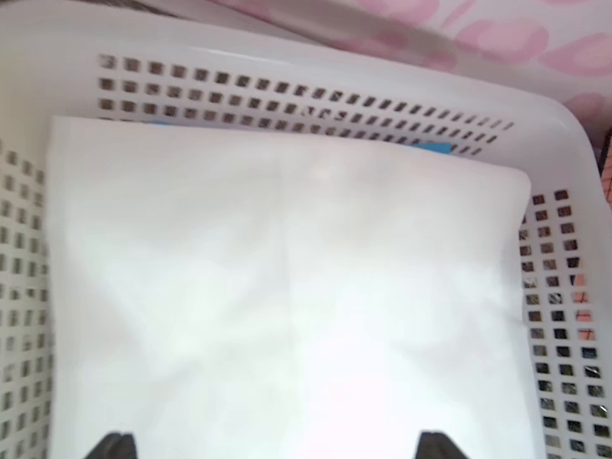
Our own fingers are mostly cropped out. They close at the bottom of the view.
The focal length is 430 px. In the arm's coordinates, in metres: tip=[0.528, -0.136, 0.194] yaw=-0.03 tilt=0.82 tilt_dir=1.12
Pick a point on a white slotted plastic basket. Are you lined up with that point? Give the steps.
White slotted plastic basket: at (45, 59)
Going straight down, the gripper lands at: (189, 398)
Offset right in the image ≈ -0.066 m
Offset up in the image ≈ 0.120 m
Image right, in the arm's axes = (cos(yaw), sin(yaw)) = (cos(-0.03), sin(-0.03)) = (1.000, -0.030)
Image up, in the arm's axes = (-sin(yaw), cos(yaw)) = (0.030, 1.000)
Move = offset right × image right + offset up × image up = -0.066 × (1.000, -0.030) + 0.120 × (0.030, 1.000) = (-0.062, 0.122) m
Goal = tip + move = (0.528, -0.136) + (-0.062, 0.122) = (0.466, -0.014) m
Distance to move = √((-0.062)² + 0.122²) = 0.137 m
Lined up (within 0.02 m)? 0.137 ≥ 0.02, so no
